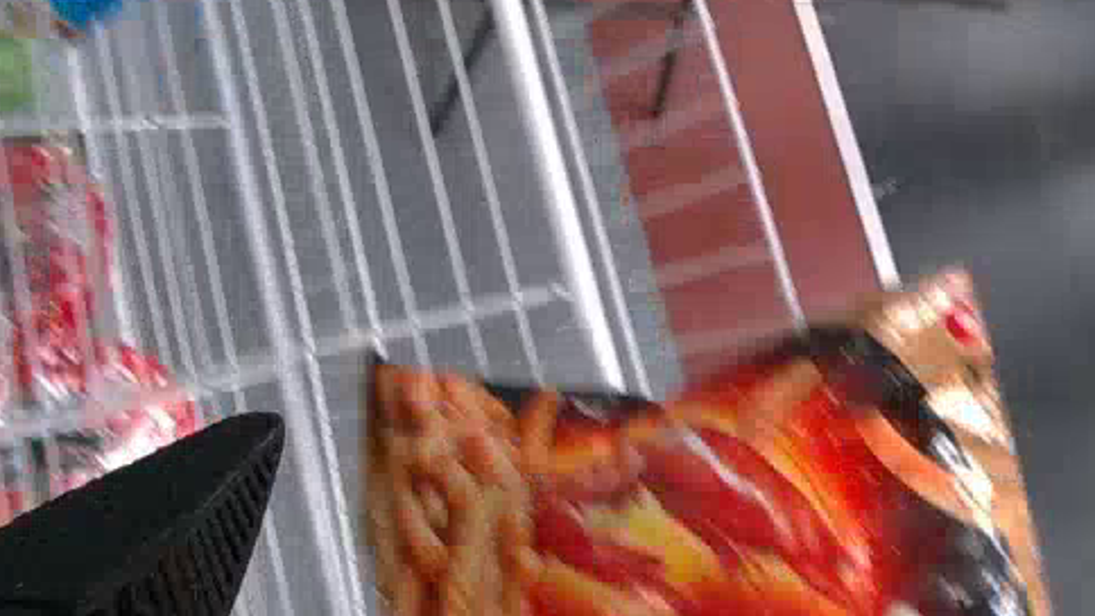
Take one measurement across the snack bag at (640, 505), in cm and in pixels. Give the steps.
Physical size ~ 19.3 cm
Edges: (368, 510), (1026, 499)
Size in pixels = sqrt((1026 - 368)**2 + (510 - 499)**2) = 658 px
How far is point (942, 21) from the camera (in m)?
3.239
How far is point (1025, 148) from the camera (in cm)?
344.7
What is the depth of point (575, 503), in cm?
24.5
